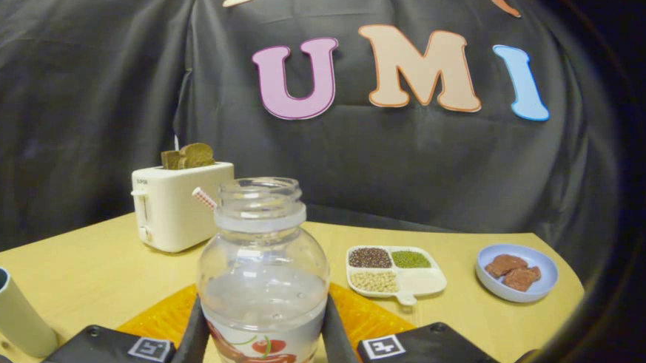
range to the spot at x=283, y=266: 9.5 centimetres
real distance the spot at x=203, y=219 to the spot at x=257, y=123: 53.7 centimetres
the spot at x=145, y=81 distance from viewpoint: 71.9 centimetres
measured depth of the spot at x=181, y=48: 82.7 centimetres
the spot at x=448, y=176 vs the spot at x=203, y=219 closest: the spot at x=203, y=219
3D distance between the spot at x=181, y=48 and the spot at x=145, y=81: 27.9 centimetres
